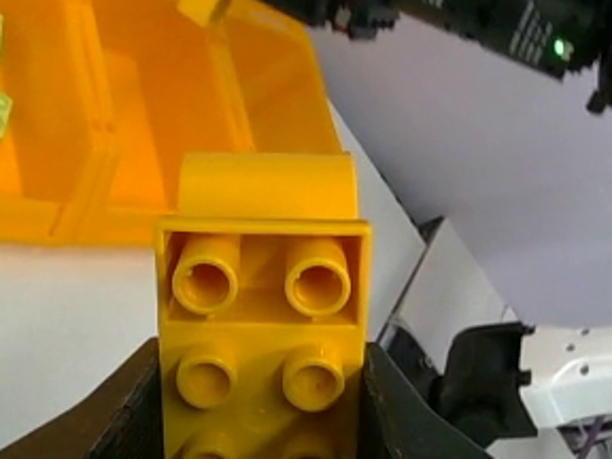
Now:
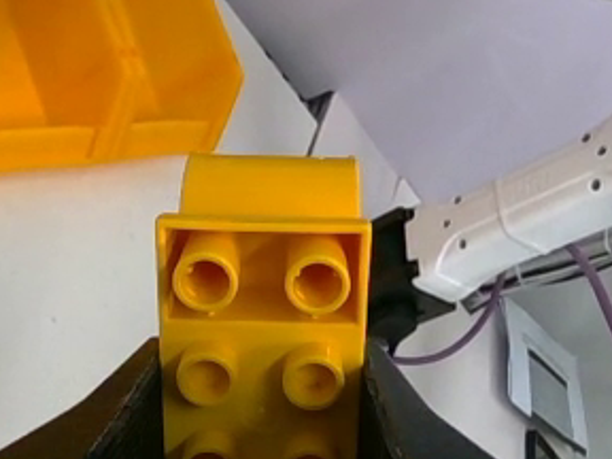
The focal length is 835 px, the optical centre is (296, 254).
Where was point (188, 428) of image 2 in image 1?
moved
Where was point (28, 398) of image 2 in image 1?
hidden
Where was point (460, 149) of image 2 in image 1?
[568, 281]
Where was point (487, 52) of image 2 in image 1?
[598, 185]
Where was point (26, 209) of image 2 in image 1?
[139, 283]
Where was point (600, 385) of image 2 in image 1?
out of view
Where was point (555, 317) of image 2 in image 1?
out of view
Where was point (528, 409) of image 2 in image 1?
out of view
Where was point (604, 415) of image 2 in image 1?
out of view
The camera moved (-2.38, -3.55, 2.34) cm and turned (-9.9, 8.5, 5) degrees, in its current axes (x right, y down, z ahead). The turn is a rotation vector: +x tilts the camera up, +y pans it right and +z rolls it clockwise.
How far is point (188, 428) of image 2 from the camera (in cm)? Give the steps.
In image 1: it moved, so can't triangulate
Estimated depth ≈ 13.2 cm
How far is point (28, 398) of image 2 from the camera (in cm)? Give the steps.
In image 1: hidden, so can't triangulate
Estimated depth ≈ 48.6 cm
